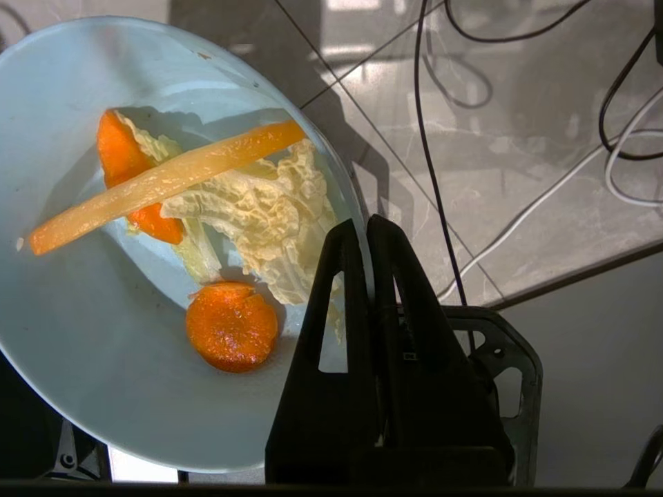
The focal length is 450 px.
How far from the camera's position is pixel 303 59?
622 mm

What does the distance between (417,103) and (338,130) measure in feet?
0.411

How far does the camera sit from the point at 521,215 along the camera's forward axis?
2.477 ft

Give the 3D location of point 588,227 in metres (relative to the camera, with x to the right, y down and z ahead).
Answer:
(0.439, -0.036, 0.757)

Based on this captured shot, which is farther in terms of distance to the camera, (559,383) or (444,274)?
(444,274)

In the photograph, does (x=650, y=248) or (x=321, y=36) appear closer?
(x=321, y=36)

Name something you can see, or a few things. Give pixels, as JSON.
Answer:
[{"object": "bowl", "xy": [58, 359]}]

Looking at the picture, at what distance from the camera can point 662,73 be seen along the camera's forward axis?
585 mm

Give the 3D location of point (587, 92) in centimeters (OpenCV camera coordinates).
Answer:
(35.3, -21.6, 61.0)

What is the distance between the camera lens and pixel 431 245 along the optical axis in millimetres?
812

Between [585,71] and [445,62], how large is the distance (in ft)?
0.610

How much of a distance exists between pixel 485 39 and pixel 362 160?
0.242 metres

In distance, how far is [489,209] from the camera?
0.753 meters

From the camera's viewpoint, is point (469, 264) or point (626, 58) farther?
point (469, 264)

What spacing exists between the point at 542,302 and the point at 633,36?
45.7 cm

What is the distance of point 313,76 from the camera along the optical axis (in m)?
0.636

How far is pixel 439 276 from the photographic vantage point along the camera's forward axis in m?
0.857

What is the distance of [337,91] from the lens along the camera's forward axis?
646 millimetres
